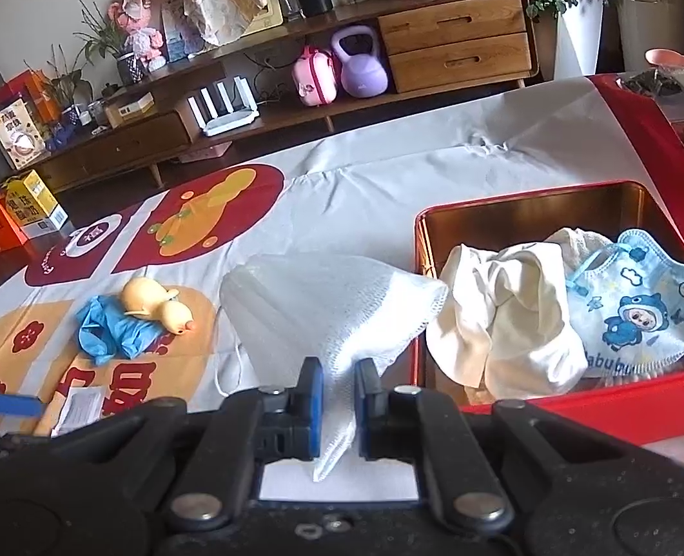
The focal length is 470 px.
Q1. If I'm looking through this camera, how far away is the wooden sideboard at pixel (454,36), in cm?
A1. 144.5

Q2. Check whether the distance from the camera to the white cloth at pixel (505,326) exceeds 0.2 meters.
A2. Yep.

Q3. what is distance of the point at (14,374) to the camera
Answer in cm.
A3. 45.2

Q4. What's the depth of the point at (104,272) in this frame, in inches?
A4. 22.1

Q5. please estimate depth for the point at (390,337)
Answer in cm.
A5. 14.4

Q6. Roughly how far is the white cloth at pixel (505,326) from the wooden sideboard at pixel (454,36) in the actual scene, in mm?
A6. 1472

